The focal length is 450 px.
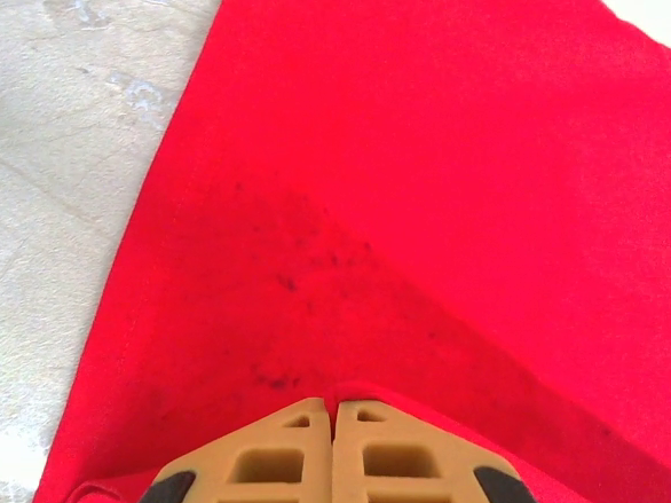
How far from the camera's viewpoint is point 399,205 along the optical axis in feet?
0.588

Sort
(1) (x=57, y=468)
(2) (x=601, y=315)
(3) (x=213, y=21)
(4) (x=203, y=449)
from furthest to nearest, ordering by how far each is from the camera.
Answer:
(2) (x=601, y=315), (3) (x=213, y=21), (1) (x=57, y=468), (4) (x=203, y=449)

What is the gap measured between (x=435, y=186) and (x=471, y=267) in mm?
37

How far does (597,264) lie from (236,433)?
0.645ft

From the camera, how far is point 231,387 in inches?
6.10

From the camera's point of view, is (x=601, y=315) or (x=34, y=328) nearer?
(x=34, y=328)

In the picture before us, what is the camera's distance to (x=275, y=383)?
160mm

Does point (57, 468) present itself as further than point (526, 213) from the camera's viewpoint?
No

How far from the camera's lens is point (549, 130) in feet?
0.670

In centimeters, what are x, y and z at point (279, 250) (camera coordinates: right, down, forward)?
(-2.0, 0.0, 16.4)

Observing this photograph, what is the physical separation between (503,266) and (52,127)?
0.589ft

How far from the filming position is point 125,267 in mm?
149

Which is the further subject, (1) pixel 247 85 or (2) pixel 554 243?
(2) pixel 554 243

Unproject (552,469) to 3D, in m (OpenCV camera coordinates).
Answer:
(0.097, 0.098, 0.199)

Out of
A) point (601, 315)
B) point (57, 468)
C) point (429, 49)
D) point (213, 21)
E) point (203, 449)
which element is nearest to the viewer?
point (203, 449)

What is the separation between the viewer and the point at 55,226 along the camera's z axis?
14.4cm

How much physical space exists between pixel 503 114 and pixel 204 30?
12.8cm

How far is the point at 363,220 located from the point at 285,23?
8.0 centimetres

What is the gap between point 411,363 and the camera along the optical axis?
7.02 inches

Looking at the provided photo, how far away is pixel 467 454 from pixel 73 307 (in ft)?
0.434

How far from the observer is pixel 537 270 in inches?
7.85

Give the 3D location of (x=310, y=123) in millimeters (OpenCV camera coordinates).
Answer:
(-9, -48, 169)

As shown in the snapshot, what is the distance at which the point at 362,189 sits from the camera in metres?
0.174
